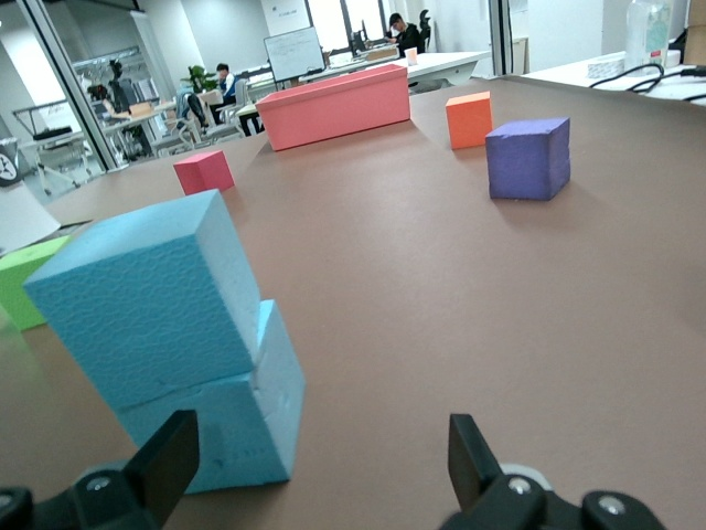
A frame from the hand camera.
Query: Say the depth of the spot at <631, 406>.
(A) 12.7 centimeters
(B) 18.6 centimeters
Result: (B)
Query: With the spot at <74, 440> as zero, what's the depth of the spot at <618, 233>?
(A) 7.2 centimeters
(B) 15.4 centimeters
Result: (A)
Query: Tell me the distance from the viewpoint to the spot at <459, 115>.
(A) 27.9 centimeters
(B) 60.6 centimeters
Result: (B)
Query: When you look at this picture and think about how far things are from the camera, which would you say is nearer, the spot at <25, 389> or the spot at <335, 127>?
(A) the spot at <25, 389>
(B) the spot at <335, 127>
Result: (A)
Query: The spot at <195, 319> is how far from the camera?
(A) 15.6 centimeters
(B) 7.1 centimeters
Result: (A)
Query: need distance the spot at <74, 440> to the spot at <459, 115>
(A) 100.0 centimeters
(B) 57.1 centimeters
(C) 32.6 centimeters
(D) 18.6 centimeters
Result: (B)
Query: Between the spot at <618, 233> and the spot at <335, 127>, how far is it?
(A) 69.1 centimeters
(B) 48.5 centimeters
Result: (A)
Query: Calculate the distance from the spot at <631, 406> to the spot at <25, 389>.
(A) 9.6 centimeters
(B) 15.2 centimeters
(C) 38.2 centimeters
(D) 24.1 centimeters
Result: (C)
